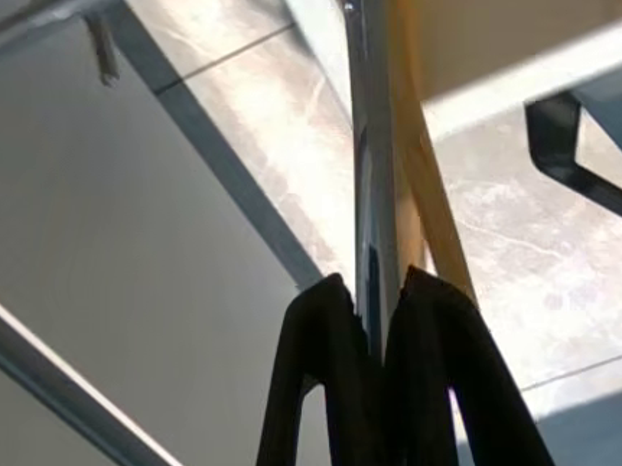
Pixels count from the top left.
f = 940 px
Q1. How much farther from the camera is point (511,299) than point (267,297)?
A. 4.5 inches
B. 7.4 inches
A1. B. 7.4 inches

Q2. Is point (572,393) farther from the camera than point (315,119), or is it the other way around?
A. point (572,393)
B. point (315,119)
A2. A. point (572,393)

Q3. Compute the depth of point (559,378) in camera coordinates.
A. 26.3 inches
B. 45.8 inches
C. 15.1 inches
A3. B. 45.8 inches

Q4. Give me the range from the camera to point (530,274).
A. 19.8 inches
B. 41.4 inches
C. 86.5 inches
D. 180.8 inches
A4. B. 41.4 inches

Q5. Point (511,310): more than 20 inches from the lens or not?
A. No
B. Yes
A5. B. Yes

